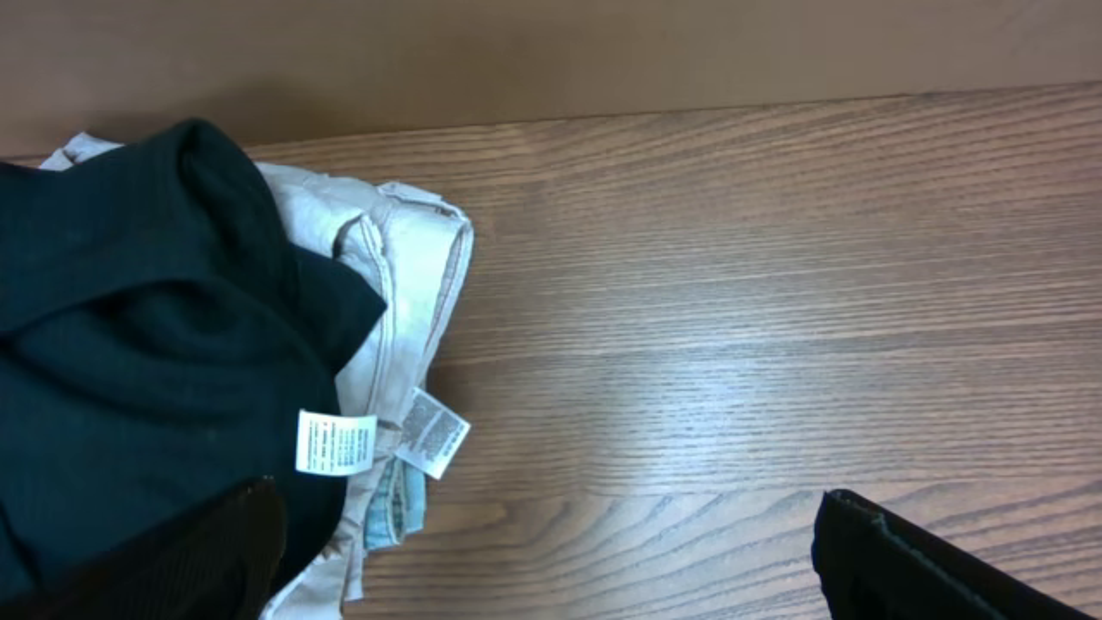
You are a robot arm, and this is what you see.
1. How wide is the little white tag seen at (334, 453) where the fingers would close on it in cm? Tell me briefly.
My estimate is 3.0 centimeters.
